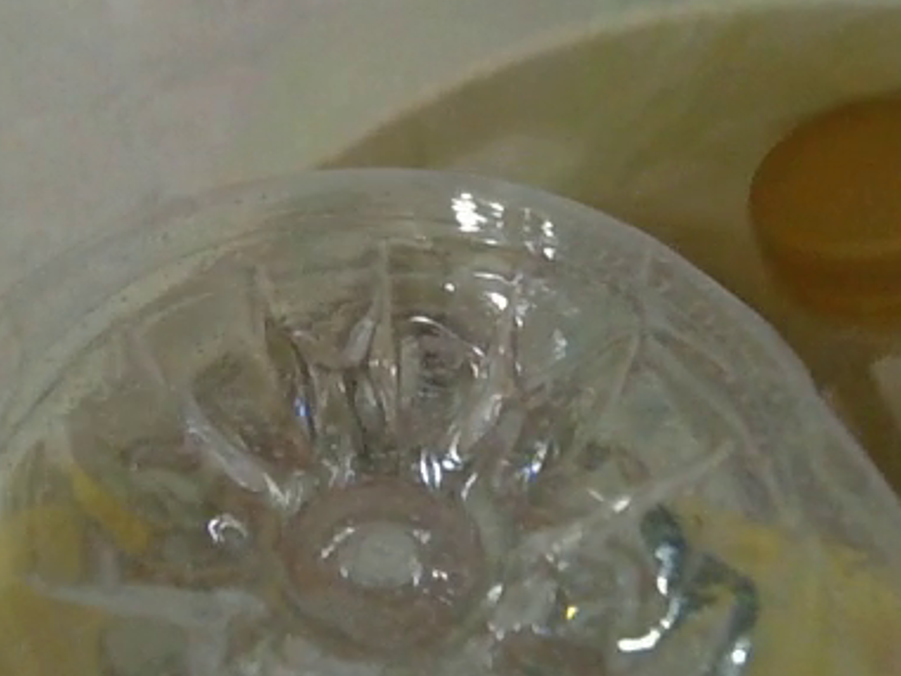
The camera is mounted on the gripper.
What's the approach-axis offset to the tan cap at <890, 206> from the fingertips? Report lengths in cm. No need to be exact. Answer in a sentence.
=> Projected onto the approach axis, the distance from the fingertips to the tan cap at <890, 206> comes to 7 centimetres.
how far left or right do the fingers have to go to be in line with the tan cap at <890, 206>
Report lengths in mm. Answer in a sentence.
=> I need to move sideways to line up with the tan cap at <890, 206>, and the move is 86 millimetres right.
